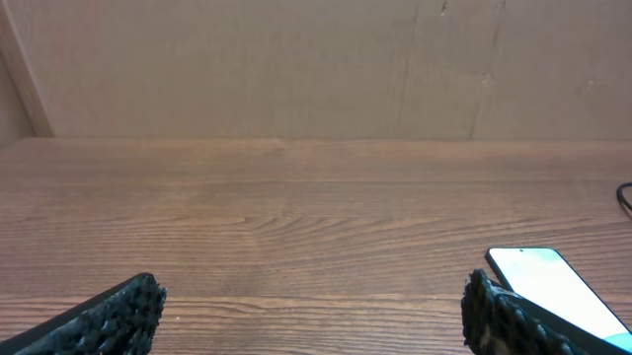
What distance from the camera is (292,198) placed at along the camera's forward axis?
0.447 m

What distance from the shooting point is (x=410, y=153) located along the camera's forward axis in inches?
22.61

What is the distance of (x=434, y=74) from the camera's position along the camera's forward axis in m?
0.576

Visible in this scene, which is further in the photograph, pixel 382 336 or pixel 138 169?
pixel 138 169

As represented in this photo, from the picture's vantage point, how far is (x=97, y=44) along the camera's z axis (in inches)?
21.66

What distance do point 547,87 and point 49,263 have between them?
31.48 inches

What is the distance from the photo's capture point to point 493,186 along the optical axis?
1.571 feet

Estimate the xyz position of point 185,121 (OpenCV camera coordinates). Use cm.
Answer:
(-25.4, -10.9, 61.6)

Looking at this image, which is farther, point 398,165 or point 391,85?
point 391,85

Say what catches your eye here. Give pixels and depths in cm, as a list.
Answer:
- plain tan panel (295,69): 57.1 cm

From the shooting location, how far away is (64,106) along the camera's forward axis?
1.973ft

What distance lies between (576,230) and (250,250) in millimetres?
396

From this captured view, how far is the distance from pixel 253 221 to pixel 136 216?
15.3cm

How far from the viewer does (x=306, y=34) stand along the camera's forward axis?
544 mm

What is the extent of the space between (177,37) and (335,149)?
0.333 metres

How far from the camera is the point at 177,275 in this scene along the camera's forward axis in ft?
1.069

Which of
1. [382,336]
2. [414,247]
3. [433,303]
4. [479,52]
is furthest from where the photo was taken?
[479,52]

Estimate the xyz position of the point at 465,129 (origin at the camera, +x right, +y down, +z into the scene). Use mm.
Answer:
(293, -95, 628)
